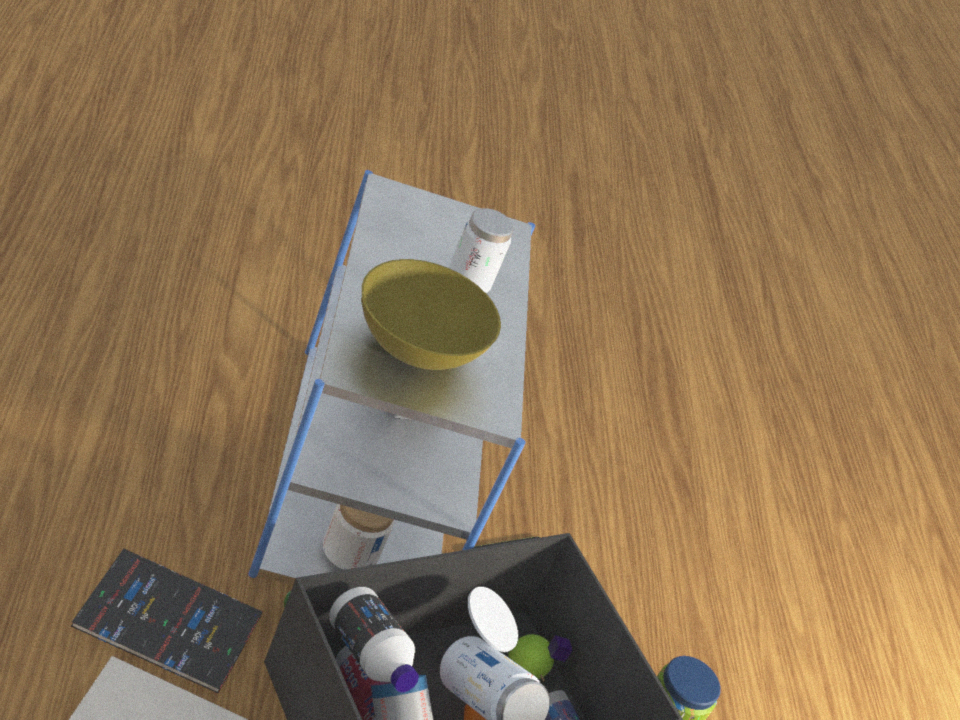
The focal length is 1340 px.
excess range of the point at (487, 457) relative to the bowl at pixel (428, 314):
0.4 m
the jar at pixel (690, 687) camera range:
1.8 m
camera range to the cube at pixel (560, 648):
1.8 m
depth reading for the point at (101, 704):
1.5 m
